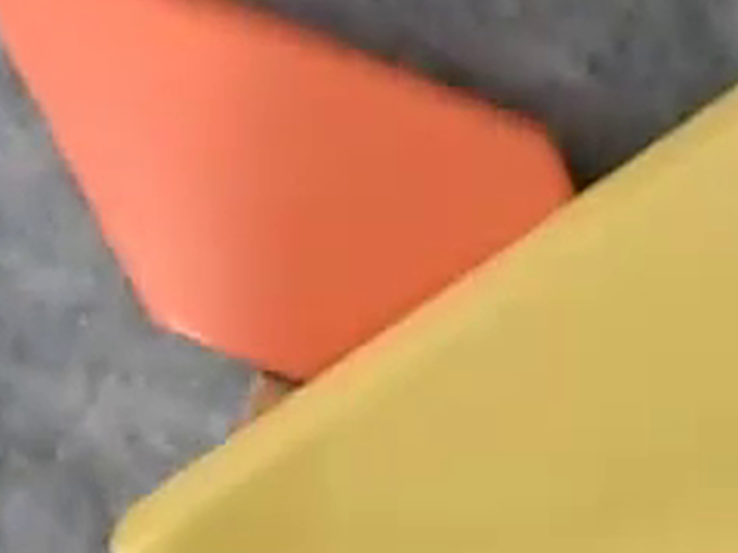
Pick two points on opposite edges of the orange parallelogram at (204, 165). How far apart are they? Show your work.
Physical span ≈ 2.7 cm
Edge pixels: (145, 309), (268, 12)
Span in the image = √((268 − 145)² + (309 − 12)²) = 321 px
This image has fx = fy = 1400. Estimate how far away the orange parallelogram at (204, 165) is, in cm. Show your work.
Distance = focal length × physical span / span in the image = 1400 × 2.7 / 321 = 11.8 cm
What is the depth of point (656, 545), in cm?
12.0
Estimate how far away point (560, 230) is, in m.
0.110
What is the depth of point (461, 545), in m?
0.121
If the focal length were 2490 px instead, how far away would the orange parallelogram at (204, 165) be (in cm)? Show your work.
Distance = focal length × physical span / span in the image = 2490 × 2.7 / 321 = 20.9 cm
